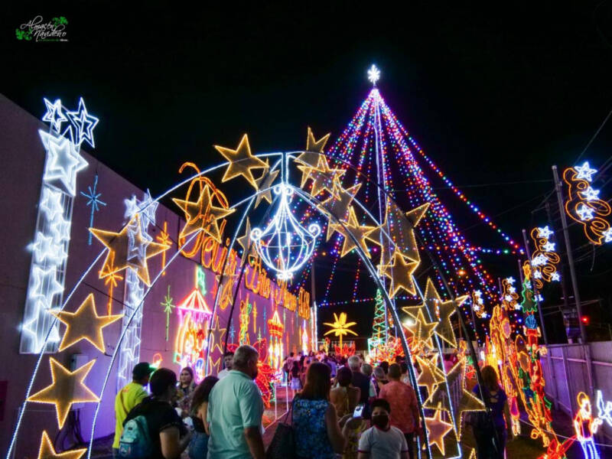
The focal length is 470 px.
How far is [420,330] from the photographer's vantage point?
21.0ft

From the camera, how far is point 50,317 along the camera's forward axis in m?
7.47

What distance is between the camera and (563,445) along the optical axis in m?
7.45

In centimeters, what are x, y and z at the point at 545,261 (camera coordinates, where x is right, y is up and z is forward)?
(888, -118, 1728)

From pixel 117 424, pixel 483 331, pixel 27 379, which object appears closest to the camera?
pixel 117 424

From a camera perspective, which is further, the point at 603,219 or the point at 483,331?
the point at 483,331

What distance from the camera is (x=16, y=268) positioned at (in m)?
6.88

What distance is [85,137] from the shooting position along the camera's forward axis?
869cm

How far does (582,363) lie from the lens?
1038 centimetres

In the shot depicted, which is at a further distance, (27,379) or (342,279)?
(342,279)

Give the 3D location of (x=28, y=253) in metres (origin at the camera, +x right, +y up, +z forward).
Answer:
(-4.26, -0.37, 7.15)

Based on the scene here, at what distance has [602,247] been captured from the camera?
18.8 m

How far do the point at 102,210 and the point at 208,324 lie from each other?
5.97 m

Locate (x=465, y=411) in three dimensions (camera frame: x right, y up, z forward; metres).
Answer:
(2.00, -2.27, 5.82)

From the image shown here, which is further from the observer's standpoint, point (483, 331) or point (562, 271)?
point (483, 331)

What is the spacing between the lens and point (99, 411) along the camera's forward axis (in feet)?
28.6

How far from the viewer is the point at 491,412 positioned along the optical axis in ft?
19.0

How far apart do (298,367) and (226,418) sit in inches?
422

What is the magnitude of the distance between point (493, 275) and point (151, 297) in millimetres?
28953

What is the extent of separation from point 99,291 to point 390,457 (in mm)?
6318

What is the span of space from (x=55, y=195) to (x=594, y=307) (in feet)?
91.4

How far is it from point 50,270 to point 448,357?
11.2 meters

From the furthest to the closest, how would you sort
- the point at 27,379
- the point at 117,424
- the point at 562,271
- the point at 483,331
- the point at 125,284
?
the point at 483,331, the point at 562,271, the point at 125,284, the point at 27,379, the point at 117,424
